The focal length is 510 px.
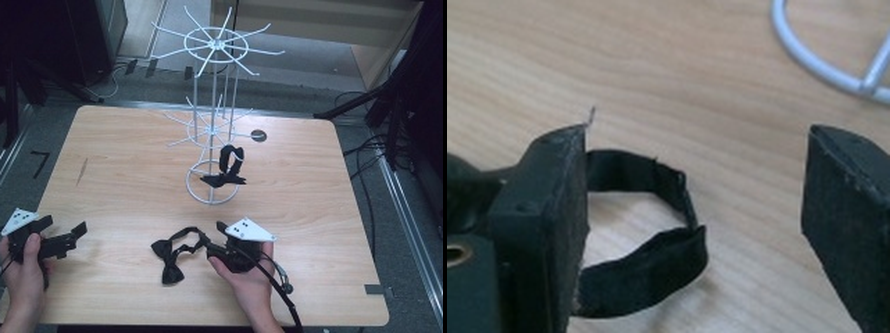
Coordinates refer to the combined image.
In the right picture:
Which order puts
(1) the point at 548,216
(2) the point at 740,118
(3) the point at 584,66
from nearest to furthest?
(1) the point at 548,216, (2) the point at 740,118, (3) the point at 584,66

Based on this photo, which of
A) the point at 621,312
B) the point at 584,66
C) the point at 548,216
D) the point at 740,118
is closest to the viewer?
the point at 548,216

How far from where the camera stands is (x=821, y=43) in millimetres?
212

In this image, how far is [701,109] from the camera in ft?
0.65

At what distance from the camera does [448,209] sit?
0.542 ft

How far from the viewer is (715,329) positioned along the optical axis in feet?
0.47

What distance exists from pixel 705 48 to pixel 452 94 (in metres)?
0.12

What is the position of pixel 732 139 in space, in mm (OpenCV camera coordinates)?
(23, -10, 186)

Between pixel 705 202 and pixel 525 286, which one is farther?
pixel 705 202

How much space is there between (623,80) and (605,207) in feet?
0.22

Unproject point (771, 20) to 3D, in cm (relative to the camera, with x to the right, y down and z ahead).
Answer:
(4.6, -6.6, 22.8)

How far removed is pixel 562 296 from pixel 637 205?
0.10 m

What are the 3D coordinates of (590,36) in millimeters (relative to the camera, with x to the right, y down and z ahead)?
(-37, -63, 242)

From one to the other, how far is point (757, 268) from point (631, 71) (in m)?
0.11

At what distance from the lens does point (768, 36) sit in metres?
0.22

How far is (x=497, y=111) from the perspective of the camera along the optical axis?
21.7 cm

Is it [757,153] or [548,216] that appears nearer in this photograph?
[548,216]

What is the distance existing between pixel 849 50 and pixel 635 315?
13.6 centimetres

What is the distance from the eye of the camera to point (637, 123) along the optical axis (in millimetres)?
199

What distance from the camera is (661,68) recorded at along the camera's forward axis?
8.56 inches

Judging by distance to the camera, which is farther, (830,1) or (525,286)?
(830,1)

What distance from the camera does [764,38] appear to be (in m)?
0.22
